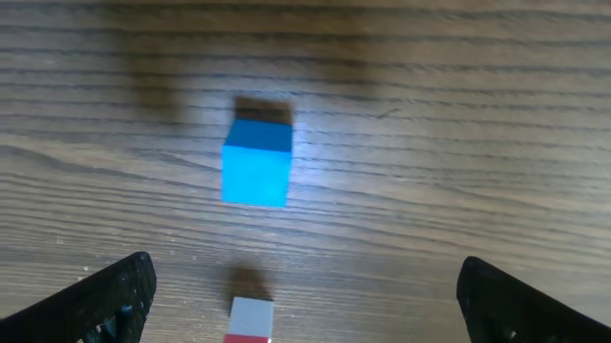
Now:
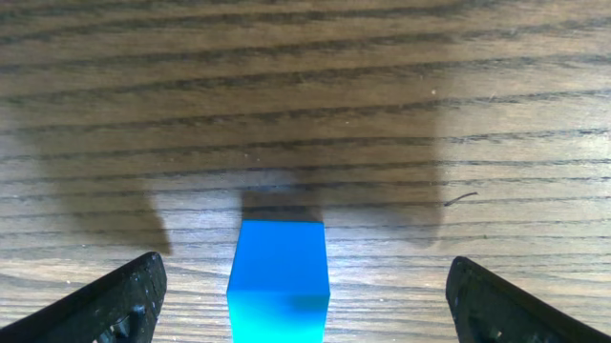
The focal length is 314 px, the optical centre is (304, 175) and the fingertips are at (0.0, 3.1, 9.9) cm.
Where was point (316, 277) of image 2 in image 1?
[283, 148]
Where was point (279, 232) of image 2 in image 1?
[260, 125]
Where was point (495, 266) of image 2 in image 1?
[417, 177]
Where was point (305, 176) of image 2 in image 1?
[281, 85]
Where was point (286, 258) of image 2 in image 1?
[264, 137]
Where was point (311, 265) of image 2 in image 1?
[281, 143]
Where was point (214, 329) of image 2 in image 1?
[203, 224]
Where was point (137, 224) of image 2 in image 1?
[157, 117]
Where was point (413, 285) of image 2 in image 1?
[359, 190]
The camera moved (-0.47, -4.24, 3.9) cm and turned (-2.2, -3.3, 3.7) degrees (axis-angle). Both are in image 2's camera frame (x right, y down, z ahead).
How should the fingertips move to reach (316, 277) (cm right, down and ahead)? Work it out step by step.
In image 1: (283, 148)
Lens distortion: small
Without the rotation = (283, 148) rotated by (2.2, 3.3, -3.7) degrees = (299, 137)
Parallax in y = 137 - 277 = -140 px
Pixels from centre = 137 - 175 = -38 px
Depth = (focal length · move down - pixels from centre · move ahead) / parallax = (314 · (-4.24) - (-38) · 3.9) / (-140) = (-1331.36 - (-148.2)) / (-140) = -1183.16 / (-140) = 8.5 cm
Right of the camera = (x - centre x) · depth / focal length = (316 - 304) · 8.5 / 314 = 0.3 cm
Down from the camera = (y - centre y) · depth / focal length = (277 - 175) · 8.5 / 314 = 2.8 cm
From the fingertips = (right, down, depth) - fingertips = (0.3, 2.8, 8.5) - (0.0, 3.1, 9.9) = (0.3, -0.3, -1.4) cm
Between the fingers? yes
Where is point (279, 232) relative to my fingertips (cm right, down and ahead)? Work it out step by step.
In image 1: (260, 125)
Lens distortion: small
Without the rotation = (260, 125) rotated by (2.2, 3.3, -3.7) degrees = (275, 115)
Parallax in y = 115 - 232 = -117 px
Pixels from centre = 115 - 175 = -60 px
Depth = (focal length · move down - pixels from centre · move ahead) / parallax = (314 · (-4.24) - (-60) · 3.9) / (-117) = (-1331.36 - (-234)) / (-117) = -1097.36 / (-117) = 9.4 cm
Right of the camera = (x - centre x) · depth / focal length = (279 - 304) · 9.4 / 314 = -0.7 cm
Down from the camera = (y - centre y) · depth / focal length = (232 - 175) · 9.4 / 314 = 1.7 cm
From the fingertips = (right, down, depth) - fingertips = (-0.7, 1.7, 9.4) - (0.0, 3.1, 9.9) = (-0.7, -1.4, -0.5) cm
Between the fingers? maybe
